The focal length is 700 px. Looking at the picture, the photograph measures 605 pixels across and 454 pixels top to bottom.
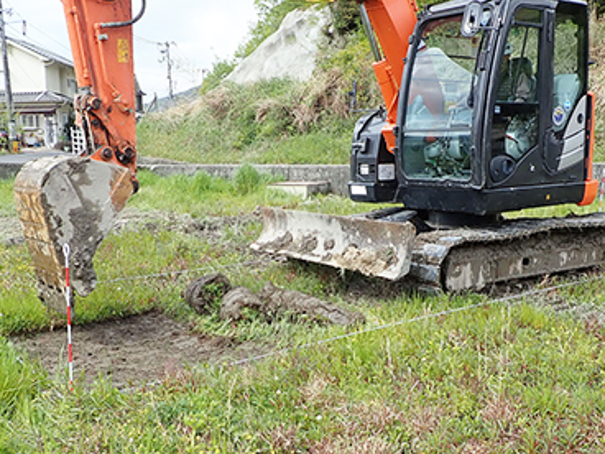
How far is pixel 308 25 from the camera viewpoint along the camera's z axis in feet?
81.5

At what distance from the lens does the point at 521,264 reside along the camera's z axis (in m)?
6.13

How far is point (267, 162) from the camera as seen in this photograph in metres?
18.7

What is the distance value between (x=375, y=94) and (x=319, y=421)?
16.3 metres

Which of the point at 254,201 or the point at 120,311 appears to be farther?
the point at 254,201

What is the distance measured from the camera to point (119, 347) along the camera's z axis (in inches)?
187

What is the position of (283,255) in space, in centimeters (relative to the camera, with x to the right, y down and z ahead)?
(-18, 28, 669)

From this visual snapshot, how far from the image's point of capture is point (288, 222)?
6.87 m

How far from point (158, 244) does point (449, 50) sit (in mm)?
3791

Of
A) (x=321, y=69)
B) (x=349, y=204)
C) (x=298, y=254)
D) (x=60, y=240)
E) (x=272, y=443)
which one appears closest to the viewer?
(x=272, y=443)

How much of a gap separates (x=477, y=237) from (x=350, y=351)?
200 centimetres

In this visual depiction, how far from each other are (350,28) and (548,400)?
64.3 feet

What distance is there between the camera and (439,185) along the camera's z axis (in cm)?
614

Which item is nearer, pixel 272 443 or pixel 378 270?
pixel 272 443

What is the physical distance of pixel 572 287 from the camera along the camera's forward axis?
5.90 metres

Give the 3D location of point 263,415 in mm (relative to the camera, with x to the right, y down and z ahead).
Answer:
(-186, 901, 3329)

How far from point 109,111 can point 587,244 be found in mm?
4421

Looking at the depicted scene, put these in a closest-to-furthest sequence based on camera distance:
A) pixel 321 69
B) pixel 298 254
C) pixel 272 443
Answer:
pixel 272 443
pixel 298 254
pixel 321 69

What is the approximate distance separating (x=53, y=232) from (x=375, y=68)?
3792 millimetres

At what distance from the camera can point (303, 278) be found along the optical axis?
6.47m

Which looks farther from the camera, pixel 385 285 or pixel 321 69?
pixel 321 69

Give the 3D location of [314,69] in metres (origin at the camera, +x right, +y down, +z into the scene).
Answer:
(0.36, -4.81, 21.84)

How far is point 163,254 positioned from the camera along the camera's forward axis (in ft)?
24.2
